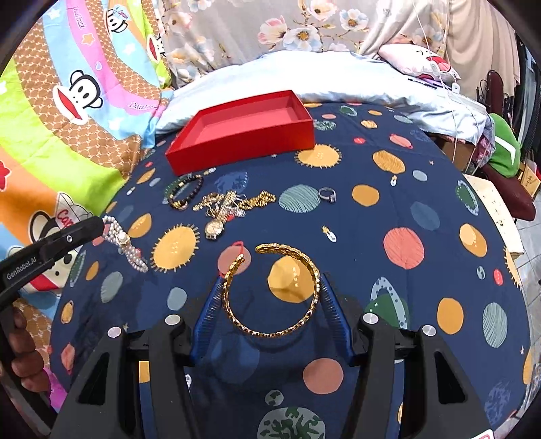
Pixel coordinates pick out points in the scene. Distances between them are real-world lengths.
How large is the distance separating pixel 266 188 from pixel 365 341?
0.755 feet

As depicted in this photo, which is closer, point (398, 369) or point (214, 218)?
point (398, 369)

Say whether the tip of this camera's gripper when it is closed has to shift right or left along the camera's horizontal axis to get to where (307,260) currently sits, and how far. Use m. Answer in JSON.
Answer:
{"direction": "right", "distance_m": 0.022}

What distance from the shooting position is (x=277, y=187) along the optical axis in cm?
26.8

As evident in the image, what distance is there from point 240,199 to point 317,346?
19.5cm

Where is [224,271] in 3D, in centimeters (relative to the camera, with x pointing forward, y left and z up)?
(20.2, 4.7, -4.4)

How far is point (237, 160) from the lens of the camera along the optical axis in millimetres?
322

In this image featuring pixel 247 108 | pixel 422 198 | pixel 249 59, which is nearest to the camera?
pixel 422 198

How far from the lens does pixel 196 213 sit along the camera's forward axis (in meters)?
0.265

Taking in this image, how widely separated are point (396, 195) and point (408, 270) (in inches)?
4.12

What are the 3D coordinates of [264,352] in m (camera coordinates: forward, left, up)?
(0.145, 0.005, -0.099)

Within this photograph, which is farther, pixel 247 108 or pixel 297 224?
pixel 247 108

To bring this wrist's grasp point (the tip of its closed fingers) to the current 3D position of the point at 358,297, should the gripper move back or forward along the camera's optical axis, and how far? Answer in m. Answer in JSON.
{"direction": "forward", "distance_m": 0.031}

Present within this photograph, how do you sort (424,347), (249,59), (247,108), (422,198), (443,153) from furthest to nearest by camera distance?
(249,59) > (247,108) > (443,153) > (422,198) > (424,347)

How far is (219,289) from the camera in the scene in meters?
0.105

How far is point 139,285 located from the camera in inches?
8.04

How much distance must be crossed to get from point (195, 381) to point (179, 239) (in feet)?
0.537

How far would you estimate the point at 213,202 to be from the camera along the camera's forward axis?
27.3 centimetres

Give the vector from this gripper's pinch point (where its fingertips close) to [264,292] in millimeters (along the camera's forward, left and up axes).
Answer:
(51, 7, -21)

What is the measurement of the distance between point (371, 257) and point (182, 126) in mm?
572

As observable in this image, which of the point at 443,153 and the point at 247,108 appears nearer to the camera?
the point at 443,153

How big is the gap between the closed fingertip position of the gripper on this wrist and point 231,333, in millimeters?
71

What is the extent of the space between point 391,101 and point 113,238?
654 mm

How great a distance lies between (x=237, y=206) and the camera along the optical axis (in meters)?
0.257

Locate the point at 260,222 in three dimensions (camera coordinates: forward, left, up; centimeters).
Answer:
(23.5, 1.3, 0.6)

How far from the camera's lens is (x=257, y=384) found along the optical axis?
0.128 m

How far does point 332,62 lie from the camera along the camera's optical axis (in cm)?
79.0
